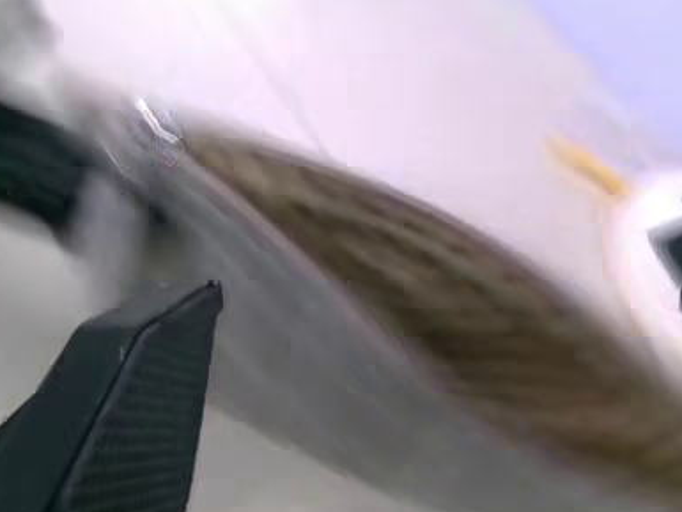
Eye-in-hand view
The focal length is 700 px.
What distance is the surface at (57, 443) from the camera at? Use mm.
The surface at (57, 443) appears at a camera distance of 64 millimetres.
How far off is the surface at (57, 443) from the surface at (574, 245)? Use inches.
The actual distance between the surface at (574, 245) and the surface at (57, 443) is close to 16.8 inches.
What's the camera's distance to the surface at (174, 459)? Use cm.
Seen from the camera, the surface at (174, 459) lies at a depth of 8.3 centimetres.
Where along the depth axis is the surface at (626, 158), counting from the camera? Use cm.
From the lens, the surface at (626, 158) is about 52.8 centimetres away.
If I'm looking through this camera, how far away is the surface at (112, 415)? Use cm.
The distance from the camera to the surface at (112, 415) is 6.7 centimetres.
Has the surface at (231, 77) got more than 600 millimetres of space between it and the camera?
No
